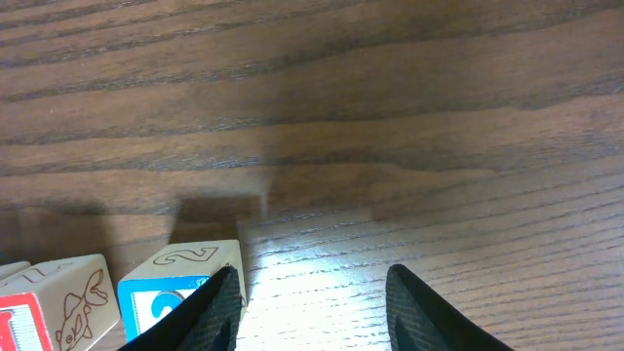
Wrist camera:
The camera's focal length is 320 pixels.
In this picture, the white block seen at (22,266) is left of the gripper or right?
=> Left for the white block seen at (22,266).
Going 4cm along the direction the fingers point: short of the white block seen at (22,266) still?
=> No
